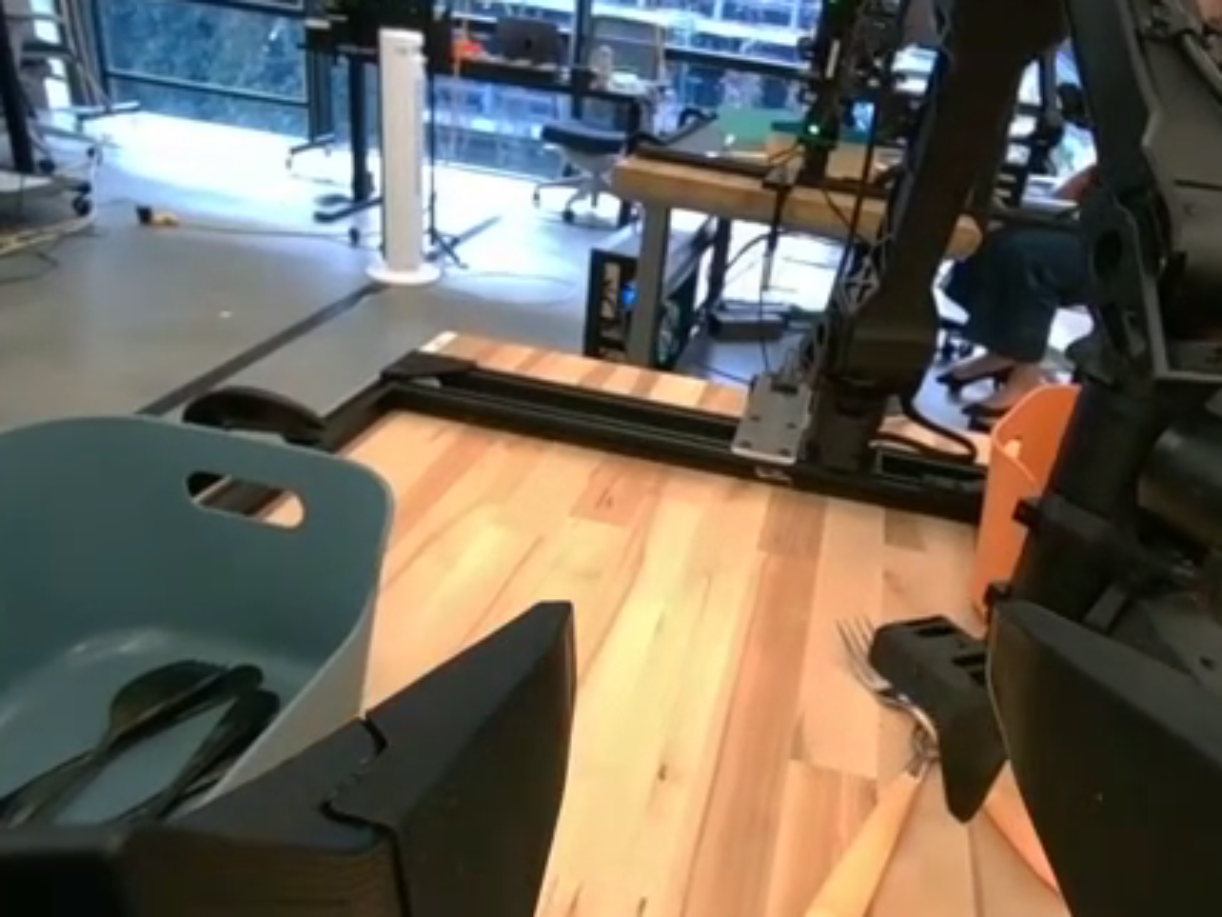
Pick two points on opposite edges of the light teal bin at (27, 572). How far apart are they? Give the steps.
Physical size ≈ 14.2 cm
Edges: (55, 424), (93, 742)
Size in pixels = √((93 - 55)² + (742 - 424)²) = 320 px
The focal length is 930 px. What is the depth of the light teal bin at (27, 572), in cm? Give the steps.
Distance from the camera = focal length × physical size / size in pixels = 930 × 14.2 / 320 = 41.3 cm
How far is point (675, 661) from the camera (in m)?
0.511
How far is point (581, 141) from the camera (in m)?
4.341
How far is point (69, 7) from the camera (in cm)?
432.3
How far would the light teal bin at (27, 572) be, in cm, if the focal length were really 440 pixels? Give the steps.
Distance from the camera = focal length × physical size / size in pixels = 440 × 14.2 / 320 = 19.5 cm
